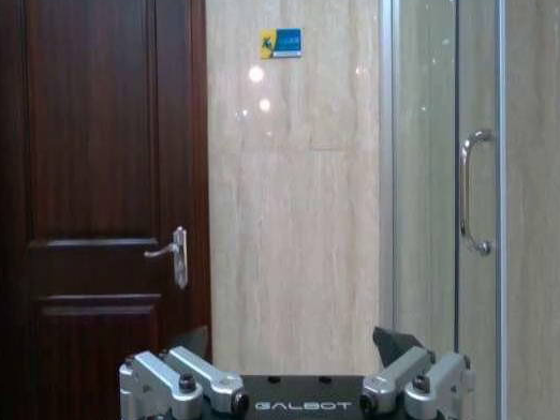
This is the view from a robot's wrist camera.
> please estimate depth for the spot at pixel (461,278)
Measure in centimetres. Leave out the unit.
62.2
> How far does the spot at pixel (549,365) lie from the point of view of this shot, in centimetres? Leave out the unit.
100.4
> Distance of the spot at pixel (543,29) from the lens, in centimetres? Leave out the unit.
103.1
